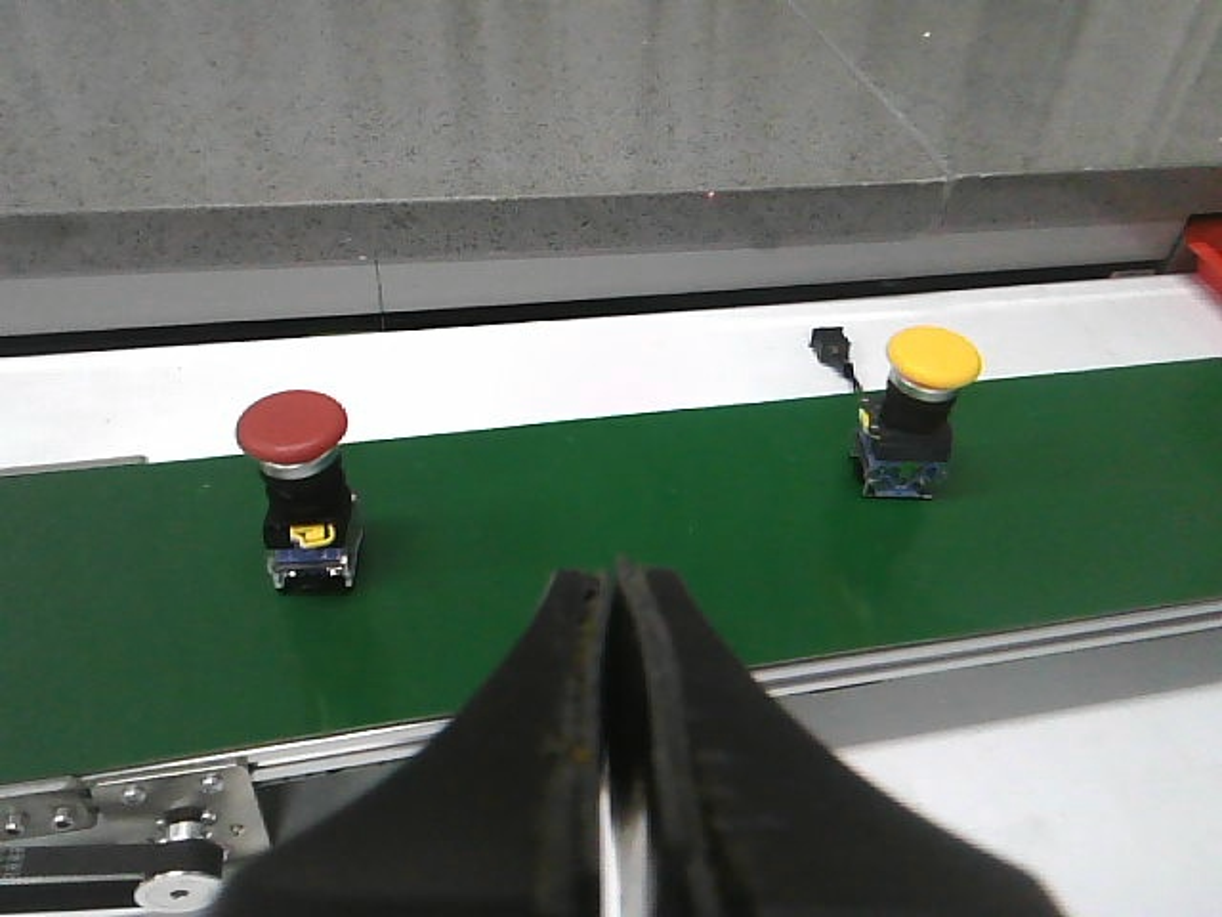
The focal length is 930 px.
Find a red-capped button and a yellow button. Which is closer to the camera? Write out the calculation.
Red-capped button: pixel (291, 428), depth ≈ 33.1 cm
Yellow button: pixel (936, 358), depth ≈ 39.0 cm
Comparison: 33.1 < 39.0
Closer to the camera: red-capped button
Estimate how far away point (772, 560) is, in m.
0.396
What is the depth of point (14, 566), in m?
0.372
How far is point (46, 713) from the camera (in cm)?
32.5
